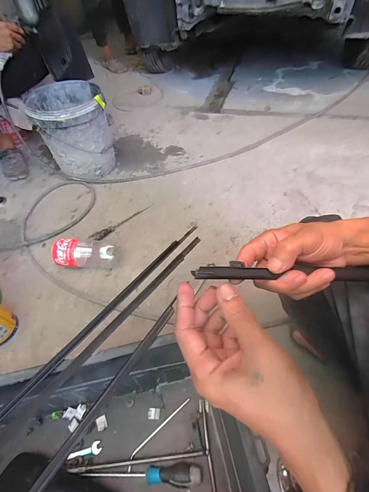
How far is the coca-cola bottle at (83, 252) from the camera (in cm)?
81.0
